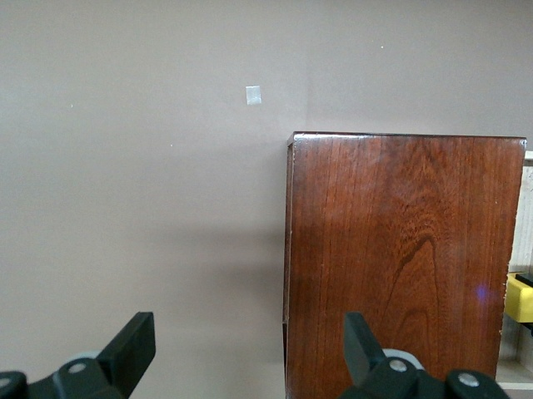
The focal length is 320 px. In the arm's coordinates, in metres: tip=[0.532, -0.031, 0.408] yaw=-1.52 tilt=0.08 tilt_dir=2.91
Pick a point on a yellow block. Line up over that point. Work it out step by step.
Yellow block: pixel (519, 298)
Where the gripper would land: (268, 199)
Gap right in the image ≈ 0.334 m
Gap up in the image ≈ -0.112 m
Image right, in the arm's axes = (cos(yaw), sin(yaw)) = (cos(-1.52), sin(-1.52)) = (0.051, -0.999)
Image up, in the arm's axes = (-sin(yaw), cos(yaw)) = (0.999, 0.051)
Move = gap right × image right + gap up × image up = 0.334 × (0.051, -0.999) + (-0.112) × (0.999, 0.051) = (-0.095, -0.339) m
Target = tip + move = (0.532, -0.031) + (-0.095, -0.339) = (0.437, -0.370) m
Distance to move = √((-0.095)² + (-0.339)²) = 0.352 m
Already lined up (within 0.02 m)? 0.352 ≥ 0.02, so no
